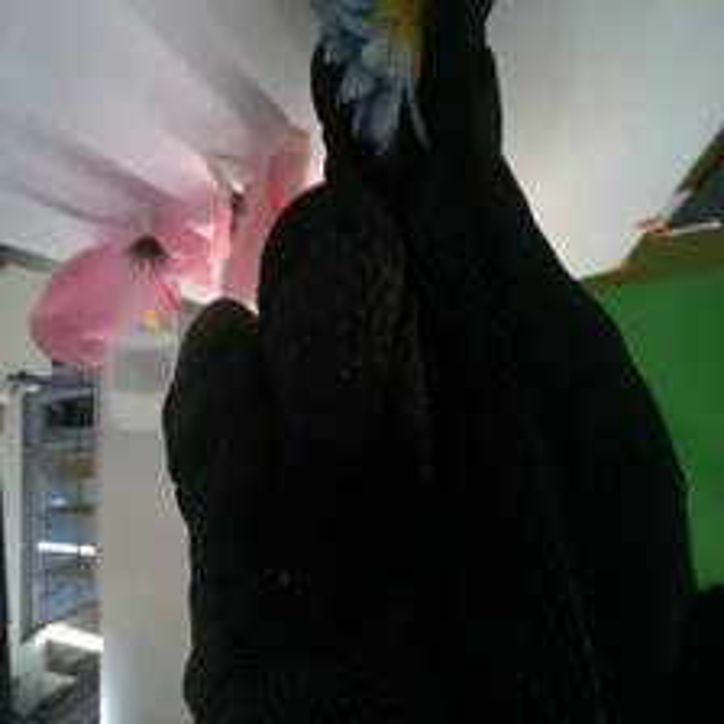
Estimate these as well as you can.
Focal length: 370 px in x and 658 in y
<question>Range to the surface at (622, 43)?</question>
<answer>approx. 0.10 meters</answer>
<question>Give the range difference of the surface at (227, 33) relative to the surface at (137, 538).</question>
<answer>approx. -2.74 meters</answer>
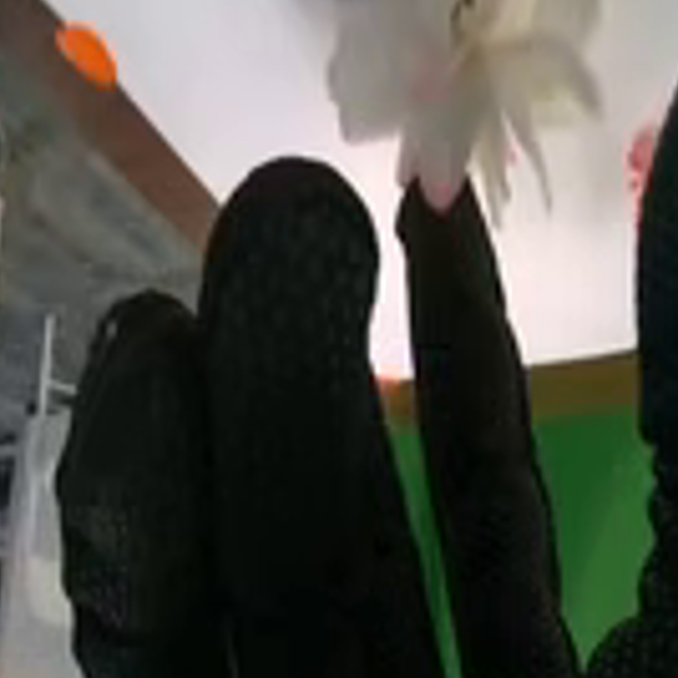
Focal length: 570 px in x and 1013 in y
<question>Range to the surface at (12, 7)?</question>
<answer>approx. 0.17 meters</answer>
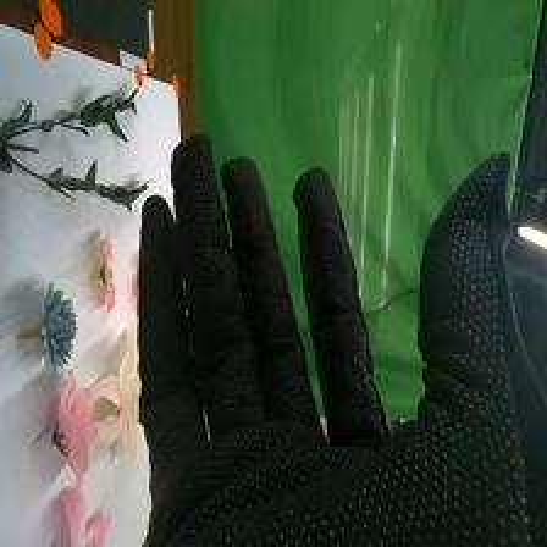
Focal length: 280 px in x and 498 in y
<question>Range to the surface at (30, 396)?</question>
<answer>approx. 0.19 meters</answer>
